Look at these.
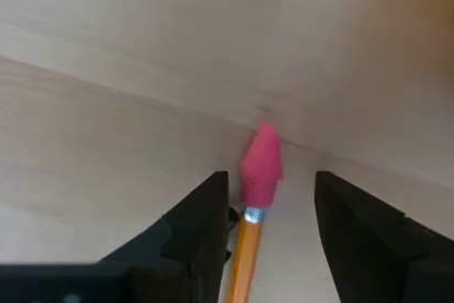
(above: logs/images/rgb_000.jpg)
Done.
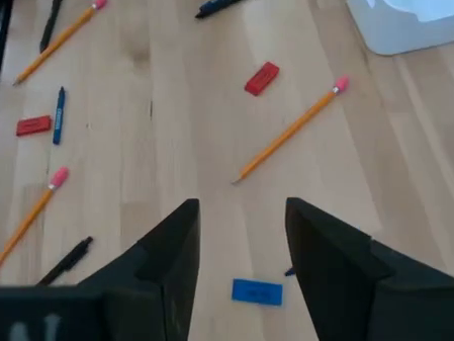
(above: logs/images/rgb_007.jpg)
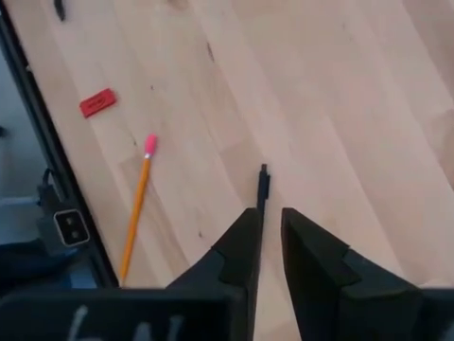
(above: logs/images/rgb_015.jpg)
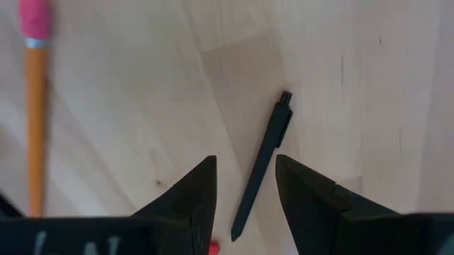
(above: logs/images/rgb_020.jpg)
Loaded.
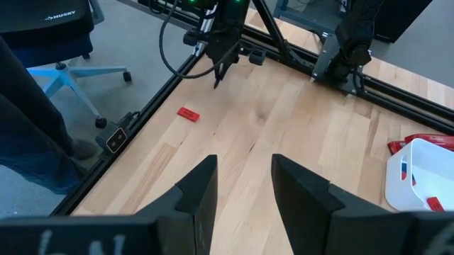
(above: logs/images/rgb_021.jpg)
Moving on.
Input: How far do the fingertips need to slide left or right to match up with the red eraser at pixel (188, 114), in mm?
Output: Left 99 millimetres.
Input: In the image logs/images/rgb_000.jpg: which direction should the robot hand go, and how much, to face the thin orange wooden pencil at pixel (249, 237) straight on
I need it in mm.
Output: Left 10 millimetres, down 18 millimetres.
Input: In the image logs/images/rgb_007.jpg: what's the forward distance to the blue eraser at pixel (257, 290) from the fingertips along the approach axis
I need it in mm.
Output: 165 millimetres.
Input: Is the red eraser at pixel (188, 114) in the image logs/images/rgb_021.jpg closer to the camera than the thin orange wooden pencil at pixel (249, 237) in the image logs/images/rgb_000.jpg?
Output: No.
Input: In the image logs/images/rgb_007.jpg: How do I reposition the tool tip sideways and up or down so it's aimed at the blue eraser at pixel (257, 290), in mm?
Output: Right 32 millimetres, down 185 millimetres.
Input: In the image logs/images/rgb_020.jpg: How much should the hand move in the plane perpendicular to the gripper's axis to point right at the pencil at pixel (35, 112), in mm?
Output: Left 140 millimetres, up 10 millimetres.
